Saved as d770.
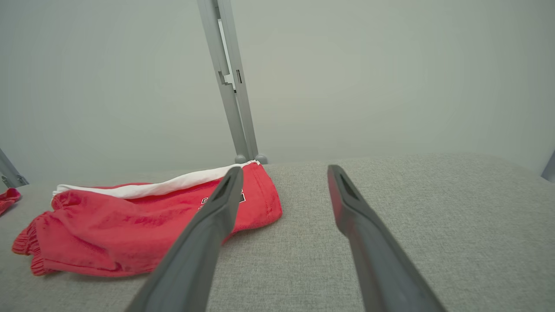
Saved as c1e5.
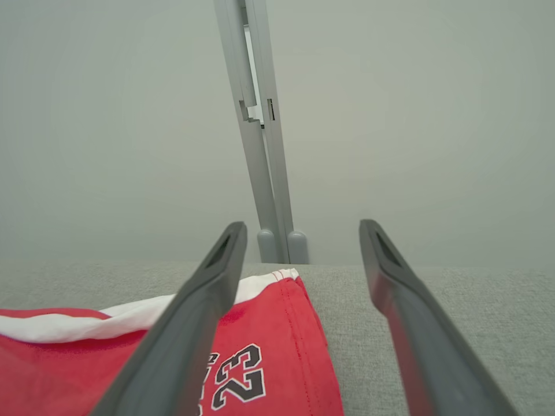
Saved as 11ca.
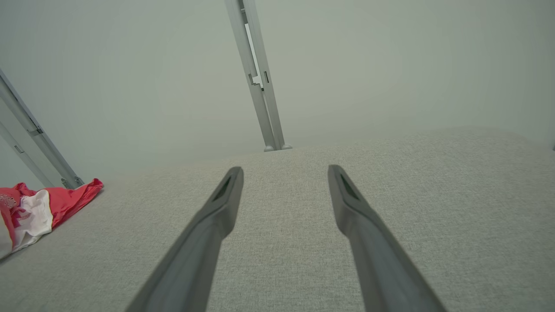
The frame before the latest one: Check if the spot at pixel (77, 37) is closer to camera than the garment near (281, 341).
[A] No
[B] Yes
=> A
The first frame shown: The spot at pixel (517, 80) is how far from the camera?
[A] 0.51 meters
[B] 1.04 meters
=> A
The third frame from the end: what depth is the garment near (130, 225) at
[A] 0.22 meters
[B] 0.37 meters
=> A
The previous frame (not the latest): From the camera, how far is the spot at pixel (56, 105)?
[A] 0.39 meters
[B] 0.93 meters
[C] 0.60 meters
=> C
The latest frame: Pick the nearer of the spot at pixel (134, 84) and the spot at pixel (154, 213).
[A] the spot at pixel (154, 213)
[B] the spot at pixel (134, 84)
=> A
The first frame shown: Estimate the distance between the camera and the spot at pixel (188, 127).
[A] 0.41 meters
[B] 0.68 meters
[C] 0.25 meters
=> B
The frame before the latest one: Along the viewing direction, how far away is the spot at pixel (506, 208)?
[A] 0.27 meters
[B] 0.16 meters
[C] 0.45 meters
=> C
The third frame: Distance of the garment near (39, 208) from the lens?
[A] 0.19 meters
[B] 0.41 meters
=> B
